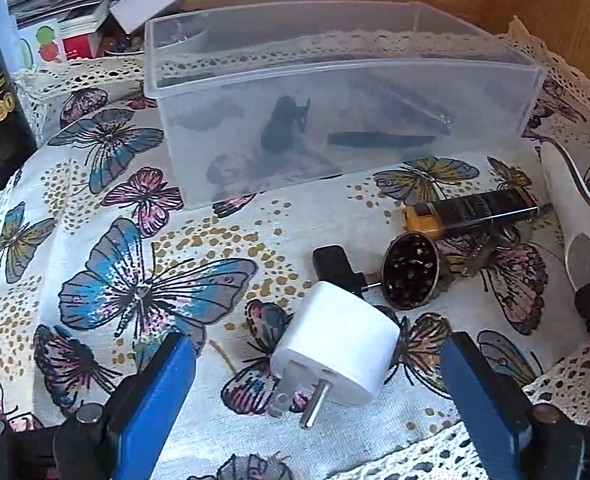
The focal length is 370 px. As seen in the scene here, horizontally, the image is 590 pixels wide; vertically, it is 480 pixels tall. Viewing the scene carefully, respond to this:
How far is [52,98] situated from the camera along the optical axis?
0.844 feet

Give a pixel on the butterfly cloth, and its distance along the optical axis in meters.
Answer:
(125, 272), 0.167 meters

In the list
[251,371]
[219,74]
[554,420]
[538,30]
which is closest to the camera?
[554,420]

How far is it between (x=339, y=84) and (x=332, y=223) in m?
0.070

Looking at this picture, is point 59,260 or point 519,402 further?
point 59,260

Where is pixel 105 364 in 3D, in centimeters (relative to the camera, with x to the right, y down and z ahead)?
(-8.0, 5.1, 13.5)

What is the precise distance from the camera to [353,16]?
0.963ft

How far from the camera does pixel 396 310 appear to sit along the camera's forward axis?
0.514ft

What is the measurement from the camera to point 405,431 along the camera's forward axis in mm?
120

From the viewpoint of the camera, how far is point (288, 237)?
184 millimetres

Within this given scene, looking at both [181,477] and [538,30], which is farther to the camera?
[538,30]

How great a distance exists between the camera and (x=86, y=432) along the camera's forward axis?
0.209 feet

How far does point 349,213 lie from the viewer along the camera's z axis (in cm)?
19.5

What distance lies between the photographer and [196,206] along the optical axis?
0.196 metres

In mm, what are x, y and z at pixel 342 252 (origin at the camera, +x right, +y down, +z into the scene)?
(22, 6, 174)

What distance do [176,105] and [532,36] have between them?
458mm

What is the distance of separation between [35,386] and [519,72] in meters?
0.314

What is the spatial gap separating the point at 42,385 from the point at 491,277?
8.28 inches
